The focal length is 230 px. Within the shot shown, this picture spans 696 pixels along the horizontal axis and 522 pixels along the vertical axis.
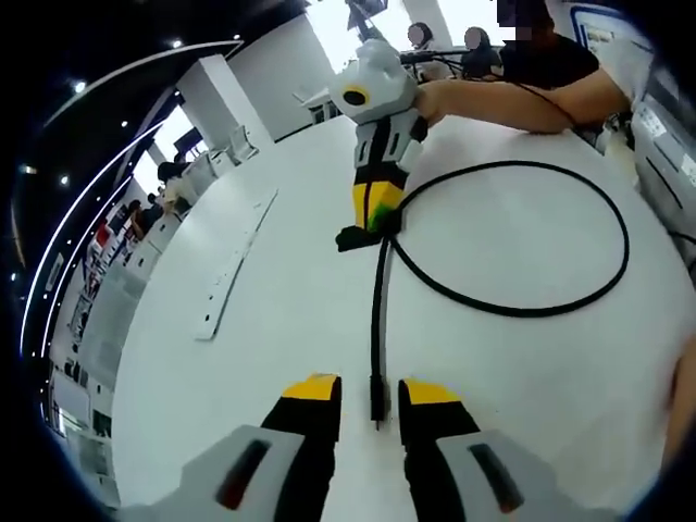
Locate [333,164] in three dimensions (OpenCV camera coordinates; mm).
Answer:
(-59, -182, 377)

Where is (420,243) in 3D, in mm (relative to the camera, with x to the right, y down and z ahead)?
(48, -22, 201)

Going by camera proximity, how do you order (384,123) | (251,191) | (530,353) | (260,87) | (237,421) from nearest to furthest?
(530,353) < (237,421) < (384,123) < (251,191) < (260,87)

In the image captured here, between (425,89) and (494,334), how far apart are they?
26.3 cm

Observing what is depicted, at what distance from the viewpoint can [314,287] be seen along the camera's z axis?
21.4cm

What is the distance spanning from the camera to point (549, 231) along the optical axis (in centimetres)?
15.5

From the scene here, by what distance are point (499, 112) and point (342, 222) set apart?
10.91 inches

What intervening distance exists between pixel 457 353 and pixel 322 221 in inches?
8.47

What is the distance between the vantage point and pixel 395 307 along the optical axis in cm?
17.2

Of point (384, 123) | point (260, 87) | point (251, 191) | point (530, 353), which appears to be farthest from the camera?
point (260, 87)

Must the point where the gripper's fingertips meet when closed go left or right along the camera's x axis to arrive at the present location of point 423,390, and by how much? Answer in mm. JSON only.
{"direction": "right", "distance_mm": 28}

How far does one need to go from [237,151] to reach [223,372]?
3.304m

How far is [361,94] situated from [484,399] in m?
0.273

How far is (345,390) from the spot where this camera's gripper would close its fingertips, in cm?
4.4

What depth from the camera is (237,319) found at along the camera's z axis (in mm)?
227

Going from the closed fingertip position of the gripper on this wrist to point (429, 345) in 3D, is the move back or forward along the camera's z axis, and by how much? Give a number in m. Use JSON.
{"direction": "forward", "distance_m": 0.021}

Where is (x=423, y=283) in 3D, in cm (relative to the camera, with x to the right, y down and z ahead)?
(4.5, 1.3, 17.6)

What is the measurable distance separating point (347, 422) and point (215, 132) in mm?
4637

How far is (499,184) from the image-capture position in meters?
0.210

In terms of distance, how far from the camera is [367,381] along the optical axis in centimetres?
14.5

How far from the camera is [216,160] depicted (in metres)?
2.170

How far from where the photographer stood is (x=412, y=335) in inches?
6.06

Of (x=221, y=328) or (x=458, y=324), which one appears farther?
(x=221, y=328)

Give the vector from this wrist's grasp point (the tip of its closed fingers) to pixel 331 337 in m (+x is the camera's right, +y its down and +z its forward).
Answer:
(-0.025, 0.006, 0.051)

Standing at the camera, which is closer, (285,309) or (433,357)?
(433,357)

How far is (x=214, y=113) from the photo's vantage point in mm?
2618

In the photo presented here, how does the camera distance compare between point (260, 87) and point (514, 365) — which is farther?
point (260, 87)
